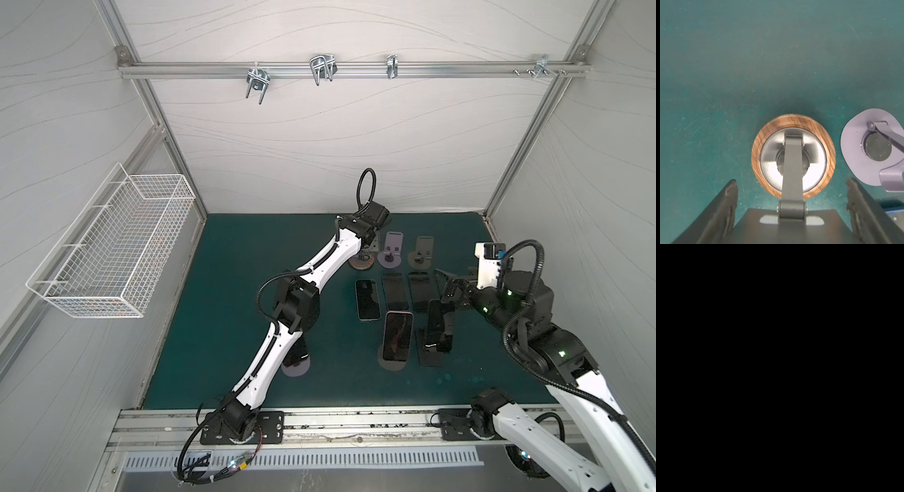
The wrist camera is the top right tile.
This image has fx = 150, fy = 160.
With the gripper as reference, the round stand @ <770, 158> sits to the left.
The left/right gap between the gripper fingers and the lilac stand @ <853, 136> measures 8 centimeters right.
